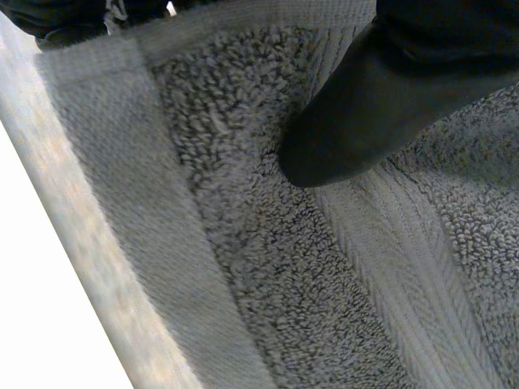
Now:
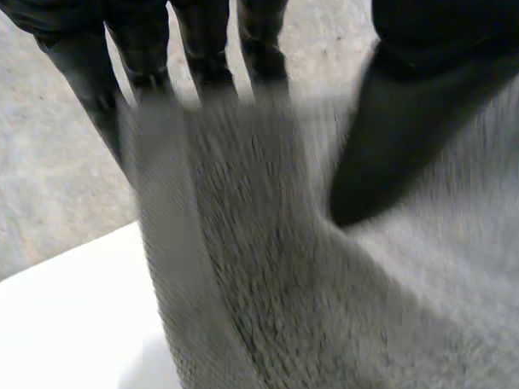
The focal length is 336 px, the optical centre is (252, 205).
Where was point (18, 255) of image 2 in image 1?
out of view
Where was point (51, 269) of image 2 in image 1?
out of view
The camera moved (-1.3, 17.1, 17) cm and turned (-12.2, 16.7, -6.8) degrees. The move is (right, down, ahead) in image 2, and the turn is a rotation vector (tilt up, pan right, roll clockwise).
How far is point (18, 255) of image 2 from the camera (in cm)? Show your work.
In image 1: out of view, so can't triangulate
Estimated depth ≈ 49.1 cm
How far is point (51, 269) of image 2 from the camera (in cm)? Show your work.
In image 1: out of view, so can't triangulate
Estimated depth ≈ 42.9 cm
